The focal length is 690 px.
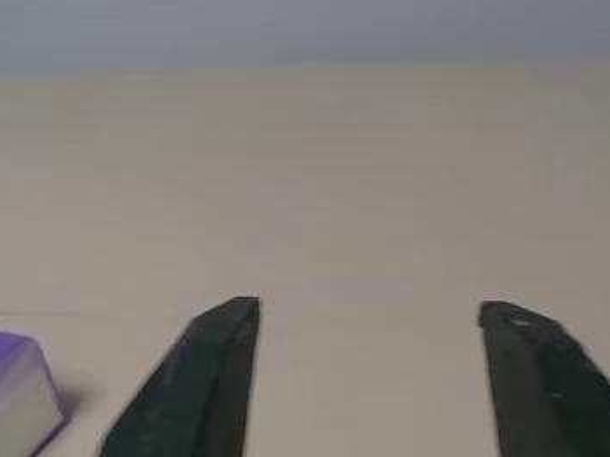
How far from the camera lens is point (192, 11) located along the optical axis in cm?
134.5

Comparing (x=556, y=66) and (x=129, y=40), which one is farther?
(x=129, y=40)

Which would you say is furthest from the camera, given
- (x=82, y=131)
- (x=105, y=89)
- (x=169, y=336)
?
(x=105, y=89)

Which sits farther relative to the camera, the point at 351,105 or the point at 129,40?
the point at 129,40

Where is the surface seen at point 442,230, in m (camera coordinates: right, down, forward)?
(0.111, 0.001, 0.558)

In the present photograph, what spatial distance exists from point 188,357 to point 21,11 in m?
1.477

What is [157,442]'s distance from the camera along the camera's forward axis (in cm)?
8.4

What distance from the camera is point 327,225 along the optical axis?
57.6 centimetres

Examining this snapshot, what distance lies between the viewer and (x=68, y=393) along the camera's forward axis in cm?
40.2

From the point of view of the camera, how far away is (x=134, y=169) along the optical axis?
27.68 inches

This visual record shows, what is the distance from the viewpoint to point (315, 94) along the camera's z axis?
89.4cm

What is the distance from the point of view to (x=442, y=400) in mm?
384

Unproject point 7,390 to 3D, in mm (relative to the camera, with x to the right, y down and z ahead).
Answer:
(-149, 81, 337)

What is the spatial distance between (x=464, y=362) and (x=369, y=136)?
38.6cm

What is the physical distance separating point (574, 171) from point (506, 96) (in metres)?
0.228

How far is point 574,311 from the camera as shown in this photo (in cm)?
45.3

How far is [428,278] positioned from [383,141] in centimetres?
27.2

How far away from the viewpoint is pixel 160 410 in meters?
0.090

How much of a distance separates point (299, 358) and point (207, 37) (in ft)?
3.514

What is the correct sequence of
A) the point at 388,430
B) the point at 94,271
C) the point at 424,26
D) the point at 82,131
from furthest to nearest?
the point at 424,26
the point at 82,131
the point at 94,271
the point at 388,430

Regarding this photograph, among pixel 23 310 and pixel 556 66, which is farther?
pixel 556 66

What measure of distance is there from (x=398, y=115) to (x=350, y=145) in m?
0.110

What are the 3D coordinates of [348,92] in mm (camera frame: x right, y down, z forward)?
(56, -174, 895)
